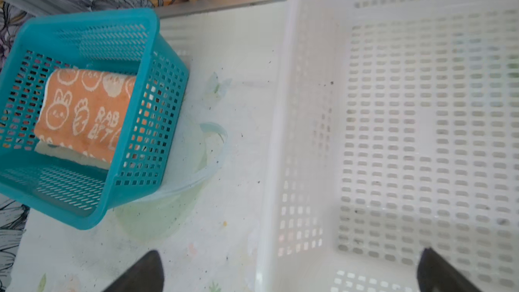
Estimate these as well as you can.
Should the end effector go left or right so it's aligned with the white basket located at (470, 118)?
A) left
B) right
B)
How deep is the white basket located at (470, 118) relative to the fingertips, in the gripper's pointing direction?
A) 0.098 m
B) 0.177 m
B)
